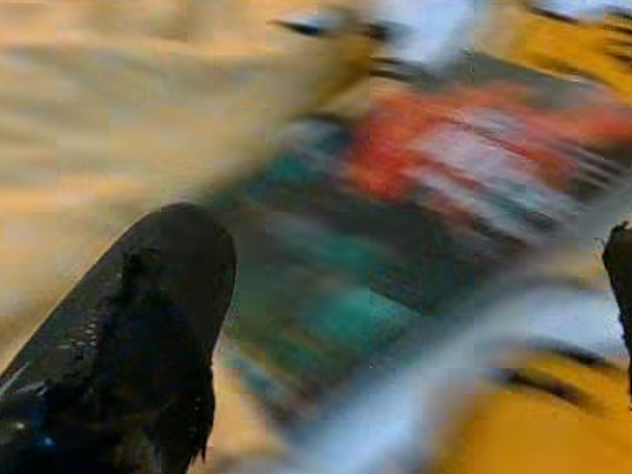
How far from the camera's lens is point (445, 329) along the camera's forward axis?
216mm

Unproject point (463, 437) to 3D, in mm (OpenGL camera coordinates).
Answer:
(41, -56, -190)

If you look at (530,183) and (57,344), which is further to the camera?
(530,183)

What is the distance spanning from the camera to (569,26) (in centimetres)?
34.7

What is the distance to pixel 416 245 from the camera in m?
0.245

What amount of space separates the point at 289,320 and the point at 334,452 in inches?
2.03

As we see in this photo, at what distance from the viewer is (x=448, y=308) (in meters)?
0.221

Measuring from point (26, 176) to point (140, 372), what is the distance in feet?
0.730

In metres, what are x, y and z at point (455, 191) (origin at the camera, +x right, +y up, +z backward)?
(0.055, 0.018, -0.260)

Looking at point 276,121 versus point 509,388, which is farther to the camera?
point 276,121

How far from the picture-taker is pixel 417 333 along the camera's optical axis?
21.7 centimetres

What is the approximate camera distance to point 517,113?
292 millimetres

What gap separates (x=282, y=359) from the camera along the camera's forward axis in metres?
0.227

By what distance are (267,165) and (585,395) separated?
16.1 centimetres

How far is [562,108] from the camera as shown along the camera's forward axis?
0.945 ft

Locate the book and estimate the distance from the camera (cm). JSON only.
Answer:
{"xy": [450, 201], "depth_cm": 25.7}

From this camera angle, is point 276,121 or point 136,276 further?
point 276,121

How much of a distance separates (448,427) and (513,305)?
0.046 meters
